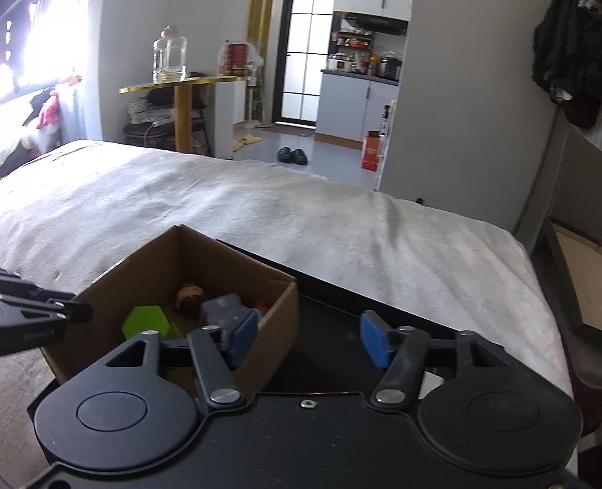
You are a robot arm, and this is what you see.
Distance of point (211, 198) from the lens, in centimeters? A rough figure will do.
57 cm.

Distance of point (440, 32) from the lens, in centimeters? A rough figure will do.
97 cm.

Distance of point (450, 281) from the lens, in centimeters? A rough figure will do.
40 cm.

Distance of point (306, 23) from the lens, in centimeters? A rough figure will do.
240 cm.

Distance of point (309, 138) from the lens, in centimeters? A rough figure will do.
271 cm.

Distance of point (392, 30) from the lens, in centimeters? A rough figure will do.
207 cm.

